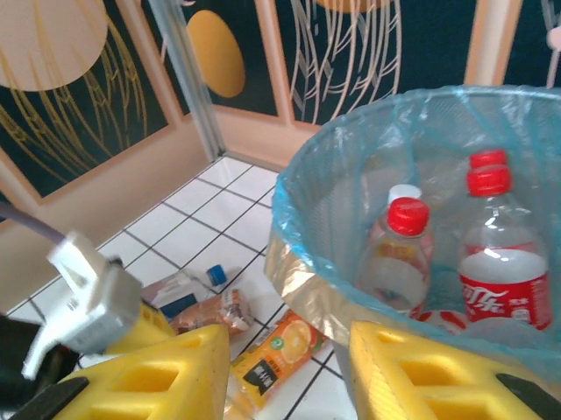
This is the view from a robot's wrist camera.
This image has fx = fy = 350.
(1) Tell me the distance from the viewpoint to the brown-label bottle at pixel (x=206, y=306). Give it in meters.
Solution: Roughly 0.459 meters from the viewpoint.
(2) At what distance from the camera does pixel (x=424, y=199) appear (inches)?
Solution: About 13.8 inches from the camera.
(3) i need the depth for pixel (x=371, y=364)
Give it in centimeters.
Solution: Roughly 7.2 centimeters from the viewpoint.
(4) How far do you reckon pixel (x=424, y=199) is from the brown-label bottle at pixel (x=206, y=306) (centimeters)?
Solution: Close to 30.1 centimeters.
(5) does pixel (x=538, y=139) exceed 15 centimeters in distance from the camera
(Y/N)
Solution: Y
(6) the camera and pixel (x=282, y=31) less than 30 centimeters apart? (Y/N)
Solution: N
